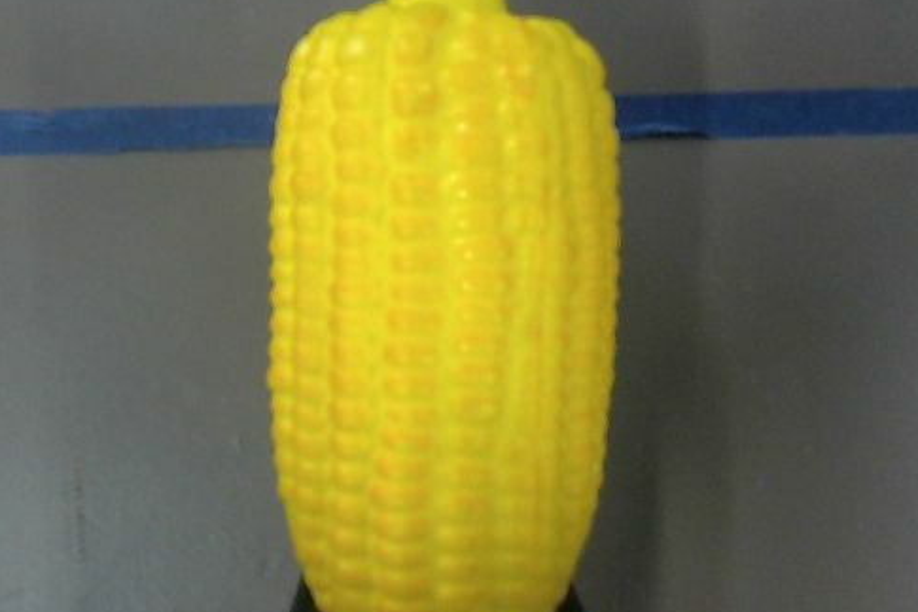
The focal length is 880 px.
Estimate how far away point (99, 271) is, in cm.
18.7
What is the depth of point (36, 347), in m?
0.187
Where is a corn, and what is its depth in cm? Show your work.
Location: (443, 190)
Endpoints: (271, 339), (612, 342)
Apparent size = sqrt((612 - 271)^2 + (342 - 339)^2) = 341 px
True size: about 4.8 cm
Depth = focal length * true size / apparent size = 880 * 4.8 / 341 = 12.4 cm
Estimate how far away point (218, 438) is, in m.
0.188
